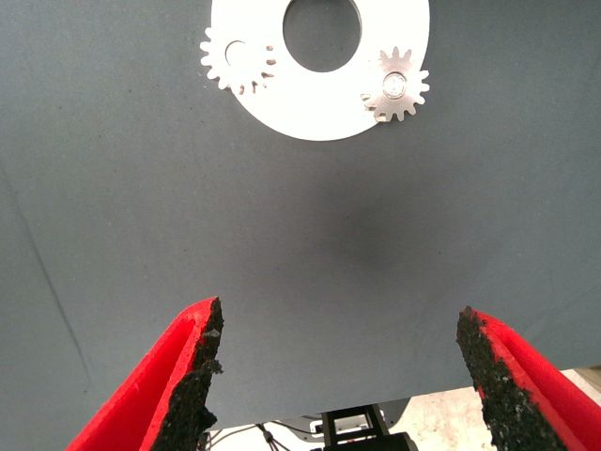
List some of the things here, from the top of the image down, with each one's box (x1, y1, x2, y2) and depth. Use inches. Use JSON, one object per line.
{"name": "white ring plate", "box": [211, 0, 429, 141], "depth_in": 9.9}
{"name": "silver metal gear", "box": [200, 28, 276, 95], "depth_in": 9.0}
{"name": "silver metal gear", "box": [362, 47, 429, 122], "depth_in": 9.2}

